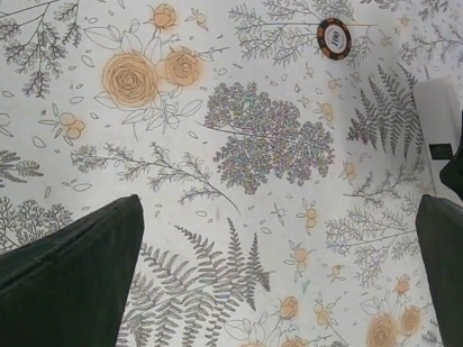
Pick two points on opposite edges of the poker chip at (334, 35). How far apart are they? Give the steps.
Actual span: about 3.8 cm
Edge pixels: (334, 18), (334, 58)
Span in pixels = 58 - 18 = 40 px
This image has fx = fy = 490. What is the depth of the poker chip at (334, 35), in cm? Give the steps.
Distance from the camera = focal length * actual span / span in pixels = 490 * 3.8 / 40 = 46.5 cm
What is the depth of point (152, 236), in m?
0.339
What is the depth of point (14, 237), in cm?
29.0
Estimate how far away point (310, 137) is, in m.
0.427
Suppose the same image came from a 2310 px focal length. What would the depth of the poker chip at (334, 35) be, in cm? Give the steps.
Distance from the camera = focal length * actual span / span in pixels = 2310 * 3.8 / 40 = 219.4 cm
